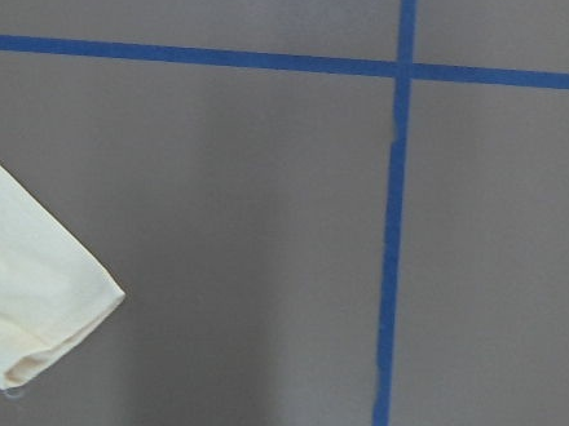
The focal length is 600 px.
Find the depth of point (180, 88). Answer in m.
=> ~0.38 meters
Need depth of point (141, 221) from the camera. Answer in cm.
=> ~37 centimeters
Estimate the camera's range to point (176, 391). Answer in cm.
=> ~37 centimeters
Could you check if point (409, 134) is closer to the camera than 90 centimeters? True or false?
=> true
